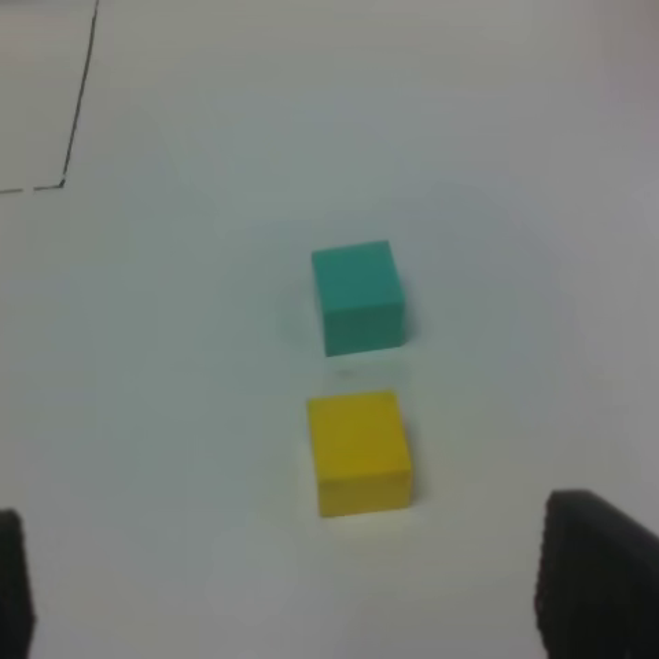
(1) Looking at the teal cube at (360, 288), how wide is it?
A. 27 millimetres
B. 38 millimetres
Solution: B
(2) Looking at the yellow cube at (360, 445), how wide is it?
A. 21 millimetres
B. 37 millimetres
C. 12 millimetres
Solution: B
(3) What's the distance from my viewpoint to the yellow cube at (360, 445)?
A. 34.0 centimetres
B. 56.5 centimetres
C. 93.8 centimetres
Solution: A
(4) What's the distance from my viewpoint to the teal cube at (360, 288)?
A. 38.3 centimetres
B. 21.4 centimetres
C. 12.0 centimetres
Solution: A
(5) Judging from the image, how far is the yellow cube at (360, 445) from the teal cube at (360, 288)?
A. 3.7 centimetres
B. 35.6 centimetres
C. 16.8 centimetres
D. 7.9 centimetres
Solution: D
